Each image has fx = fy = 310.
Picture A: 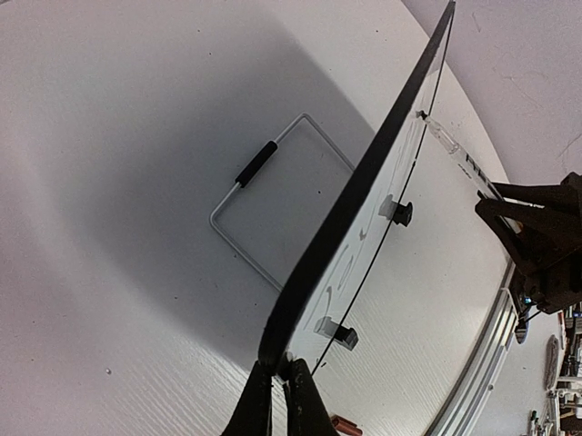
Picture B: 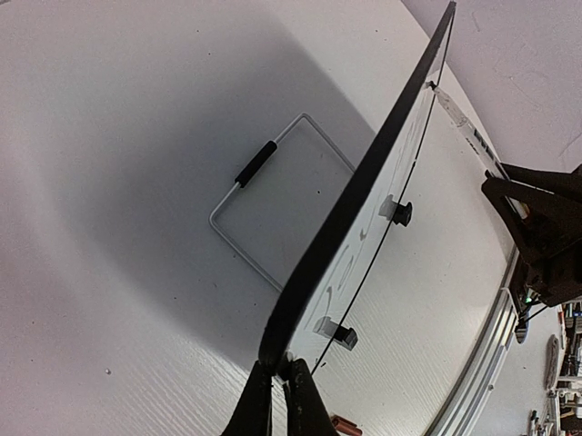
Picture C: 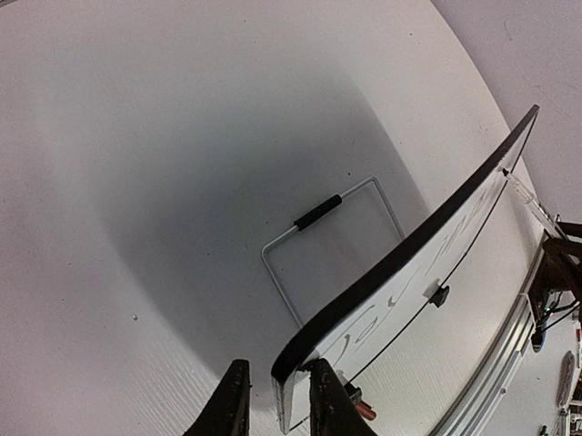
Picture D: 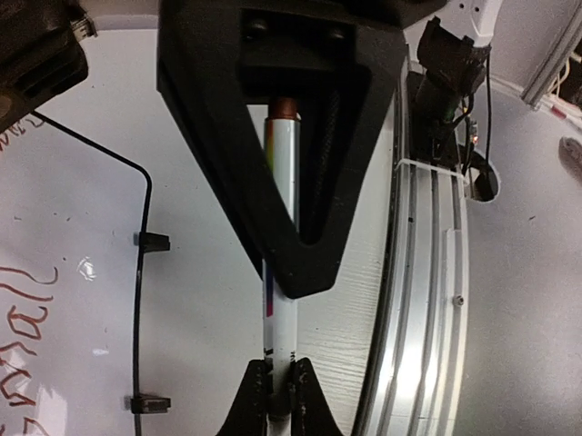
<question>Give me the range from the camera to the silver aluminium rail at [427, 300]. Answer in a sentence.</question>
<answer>The camera is 279 mm from the silver aluminium rail at [427, 300].</answer>
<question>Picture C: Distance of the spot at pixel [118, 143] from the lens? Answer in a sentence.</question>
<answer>The depth is 230 mm.</answer>
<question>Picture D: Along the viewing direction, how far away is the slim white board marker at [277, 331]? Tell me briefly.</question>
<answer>Maybe 85 mm.</answer>
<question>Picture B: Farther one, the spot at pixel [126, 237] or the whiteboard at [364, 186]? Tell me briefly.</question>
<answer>The spot at pixel [126, 237], I'd say.</answer>
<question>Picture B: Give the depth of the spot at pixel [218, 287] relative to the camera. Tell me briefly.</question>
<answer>Maybe 237 mm.</answer>
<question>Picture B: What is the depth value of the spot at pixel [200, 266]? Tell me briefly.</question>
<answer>Roughly 234 mm.</answer>
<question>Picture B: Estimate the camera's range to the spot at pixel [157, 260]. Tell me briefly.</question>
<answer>Somewhere near 219 mm.</answer>
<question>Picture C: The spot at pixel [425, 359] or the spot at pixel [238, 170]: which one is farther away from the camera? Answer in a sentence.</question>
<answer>The spot at pixel [425, 359], it's more distant.</answer>
